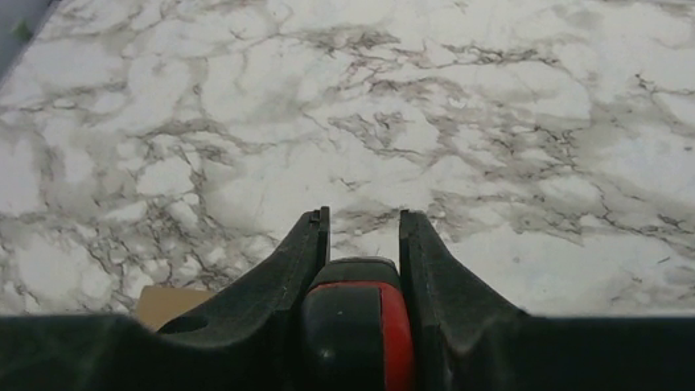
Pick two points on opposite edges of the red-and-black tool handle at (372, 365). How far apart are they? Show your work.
True size ≈ 1.8 cm
Edges: (300, 365), (414, 365)
Apparent size = 414 - 300 = 114 px
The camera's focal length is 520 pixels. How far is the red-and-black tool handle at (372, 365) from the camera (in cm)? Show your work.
Distance from the camera = focal length · true size / apparent size = 520 · 1.8 / 114 = 8.2 cm
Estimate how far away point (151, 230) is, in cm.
44.3
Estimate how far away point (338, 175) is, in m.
0.43
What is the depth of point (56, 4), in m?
0.65
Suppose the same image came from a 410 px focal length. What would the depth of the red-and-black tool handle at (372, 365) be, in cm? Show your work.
Distance from the camera = focal length · true size / apparent size = 410 · 1.8 / 114 = 6.5 cm
